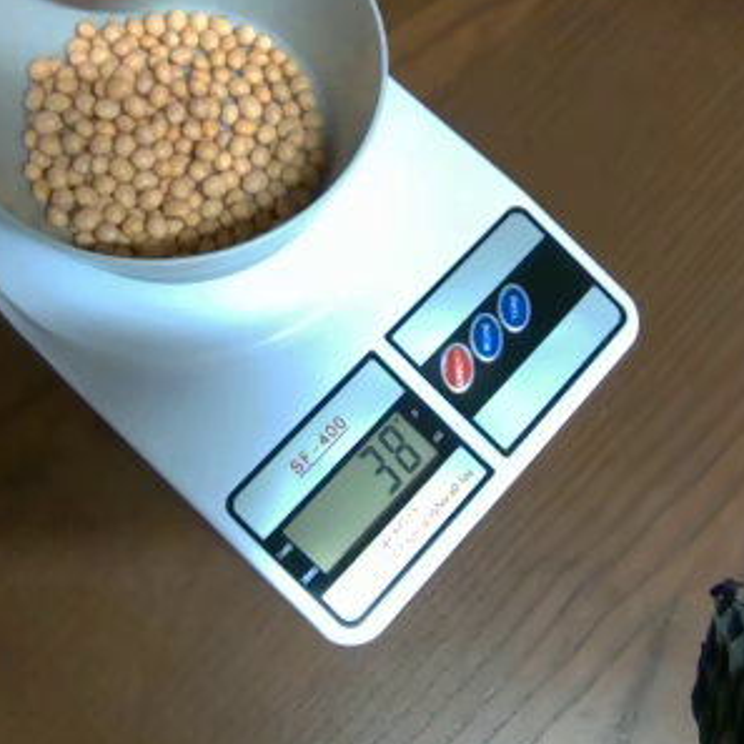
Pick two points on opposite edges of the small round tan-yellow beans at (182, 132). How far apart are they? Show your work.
True size ≈ 9.1 cm
Edge pixels: (23, 132), (324, 132)
Size in the image = 324 - 23 = 301 px
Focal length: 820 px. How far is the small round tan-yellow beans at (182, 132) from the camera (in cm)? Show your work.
Depth = focal length · true size / size in the image = 820 · 9.1 / 301 = 24.8 cm
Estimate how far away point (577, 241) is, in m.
0.30
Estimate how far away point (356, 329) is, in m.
0.26
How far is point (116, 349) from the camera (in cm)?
23.8
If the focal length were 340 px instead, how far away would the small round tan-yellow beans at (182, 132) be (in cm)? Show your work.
Depth = focal length · true size / size in the image = 340 · 9.1 / 301 = 10.3 cm
